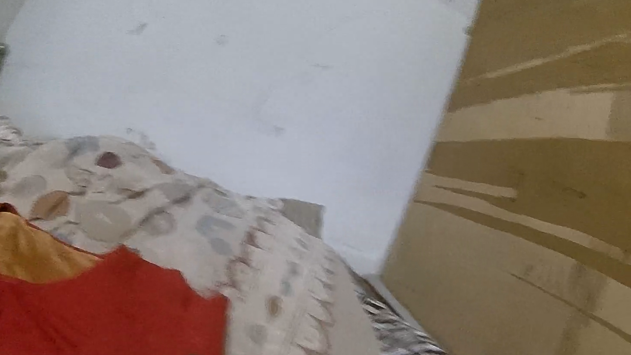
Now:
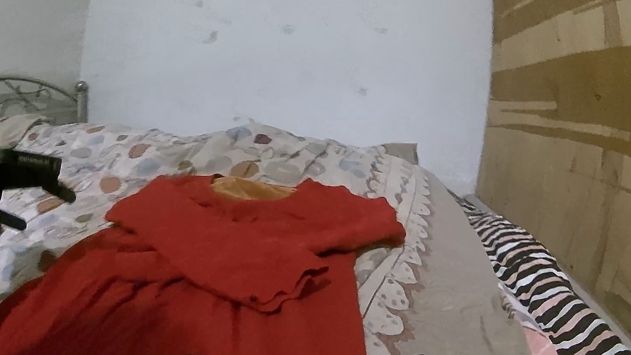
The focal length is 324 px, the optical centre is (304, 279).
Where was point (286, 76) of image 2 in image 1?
[198, 93]
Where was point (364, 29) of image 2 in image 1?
[304, 61]
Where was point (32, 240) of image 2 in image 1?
out of view
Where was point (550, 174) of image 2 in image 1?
[489, 277]
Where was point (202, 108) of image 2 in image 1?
[99, 109]
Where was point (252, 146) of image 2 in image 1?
[88, 169]
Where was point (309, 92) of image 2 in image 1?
[217, 119]
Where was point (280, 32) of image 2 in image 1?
[211, 41]
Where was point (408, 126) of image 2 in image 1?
[320, 184]
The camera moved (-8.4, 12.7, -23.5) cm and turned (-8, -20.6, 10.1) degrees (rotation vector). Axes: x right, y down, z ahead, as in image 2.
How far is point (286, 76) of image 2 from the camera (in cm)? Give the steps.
Same point in image 1: (198, 93)
Lens distortion: too large to triangulate
Depth ≈ 131.6 cm
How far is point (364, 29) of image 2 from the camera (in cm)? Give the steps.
Same point in image 1: (304, 61)
Lens distortion: too large to triangulate
Depth ≈ 114.4 cm
